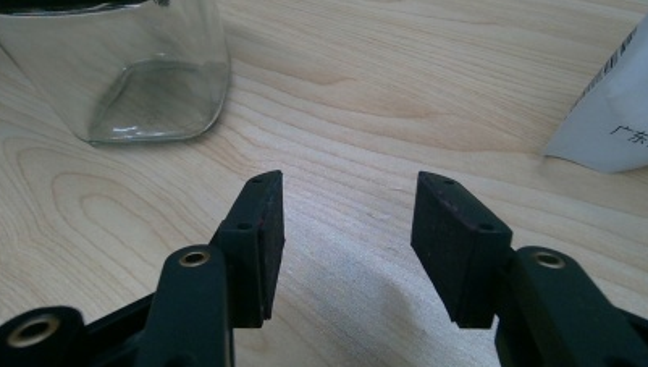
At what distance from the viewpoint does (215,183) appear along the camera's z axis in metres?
0.151

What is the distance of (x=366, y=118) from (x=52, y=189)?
0.145m

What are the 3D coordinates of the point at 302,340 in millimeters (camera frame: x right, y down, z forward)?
(-7, 50, 110)

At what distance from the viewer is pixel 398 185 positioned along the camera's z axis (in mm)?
147

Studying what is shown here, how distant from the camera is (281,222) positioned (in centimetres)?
10.4

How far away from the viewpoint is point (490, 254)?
7.0cm

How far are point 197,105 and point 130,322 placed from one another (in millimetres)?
118

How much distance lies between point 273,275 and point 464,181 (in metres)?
0.097

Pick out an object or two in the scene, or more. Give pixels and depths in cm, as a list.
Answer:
- jar (131, 67): 13.4 cm
- carton (618, 107): 12.6 cm

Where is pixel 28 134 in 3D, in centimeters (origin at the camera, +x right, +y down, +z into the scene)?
(-14.8, -2.4, 17.4)

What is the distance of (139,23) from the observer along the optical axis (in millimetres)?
120

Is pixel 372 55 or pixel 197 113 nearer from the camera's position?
pixel 197 113

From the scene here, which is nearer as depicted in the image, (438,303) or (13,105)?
(438,303)

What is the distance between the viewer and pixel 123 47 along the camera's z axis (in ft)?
0.414

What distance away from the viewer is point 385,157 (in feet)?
0.514

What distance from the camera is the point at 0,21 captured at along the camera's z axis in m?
0.113

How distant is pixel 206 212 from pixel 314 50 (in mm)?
121

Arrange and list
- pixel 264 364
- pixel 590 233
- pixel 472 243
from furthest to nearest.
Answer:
pixel 590 233, pixel 264 364, pixel 472 243
